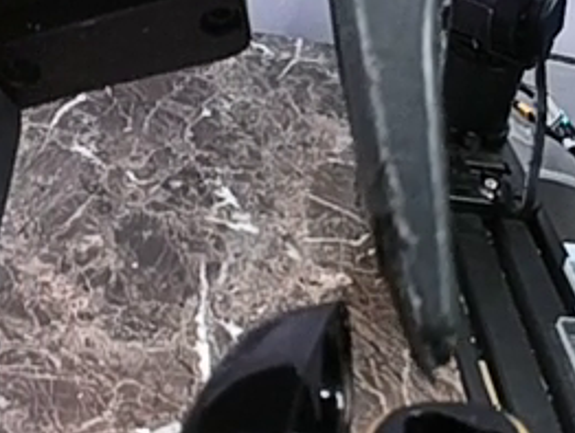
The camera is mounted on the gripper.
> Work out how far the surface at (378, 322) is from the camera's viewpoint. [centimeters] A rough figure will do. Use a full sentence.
The surface at (378, 322) lies at roughly 35cm from the camera.
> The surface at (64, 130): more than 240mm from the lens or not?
Yes.
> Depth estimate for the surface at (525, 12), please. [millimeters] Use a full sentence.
In camera coordinates, the surface at (525, 12) has a depth of 416mm.
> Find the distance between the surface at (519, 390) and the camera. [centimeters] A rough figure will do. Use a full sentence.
The surface at (519, 390) lies at roughly 32cm from the camera.
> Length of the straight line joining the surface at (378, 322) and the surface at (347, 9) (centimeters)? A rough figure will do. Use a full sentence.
Measured point to point, the surface at (378, 322) and the surface at (347, 9) are 28cm apart.
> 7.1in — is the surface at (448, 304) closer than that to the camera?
Yes.
